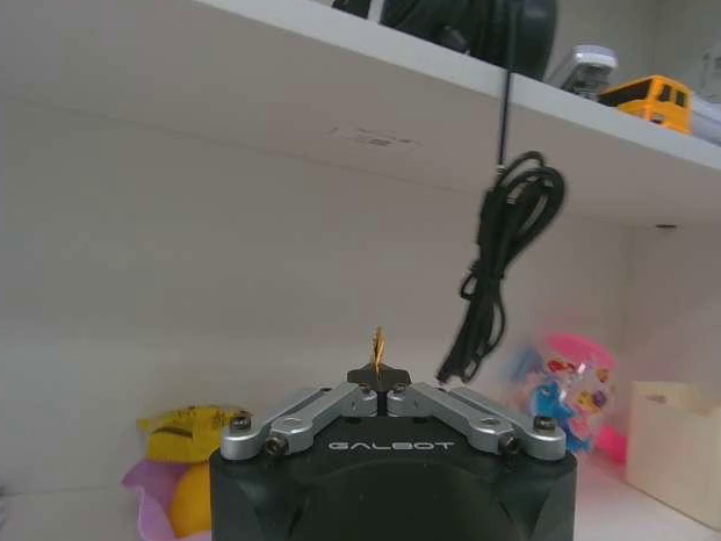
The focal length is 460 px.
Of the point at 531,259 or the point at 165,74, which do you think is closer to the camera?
the point at 165,74

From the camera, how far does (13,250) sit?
1.215 feet

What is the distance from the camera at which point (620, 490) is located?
1.718ft

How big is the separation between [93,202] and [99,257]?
0.158 feet

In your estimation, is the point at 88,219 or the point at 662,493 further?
the point at 662,493

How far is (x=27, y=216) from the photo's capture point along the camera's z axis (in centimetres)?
37.3

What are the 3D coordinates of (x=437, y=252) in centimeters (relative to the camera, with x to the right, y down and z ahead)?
(9.1, -2.1, 54.0)

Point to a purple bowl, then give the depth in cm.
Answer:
(161, 490), 33.6 cm

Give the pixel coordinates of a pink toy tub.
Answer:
[562, 384]

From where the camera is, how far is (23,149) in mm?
369

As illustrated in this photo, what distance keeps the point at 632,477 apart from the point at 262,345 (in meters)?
0.468

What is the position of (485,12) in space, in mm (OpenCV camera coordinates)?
(77, -159, 278)

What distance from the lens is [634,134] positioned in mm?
316

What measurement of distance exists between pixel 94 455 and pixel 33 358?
4.04 inches

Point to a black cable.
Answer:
[499,258]

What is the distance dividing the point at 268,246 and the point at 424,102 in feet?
0.761

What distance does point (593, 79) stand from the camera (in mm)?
386

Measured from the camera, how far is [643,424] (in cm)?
53.9

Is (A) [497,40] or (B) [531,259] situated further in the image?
(B) [531,259]

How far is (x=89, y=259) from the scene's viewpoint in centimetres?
39.3
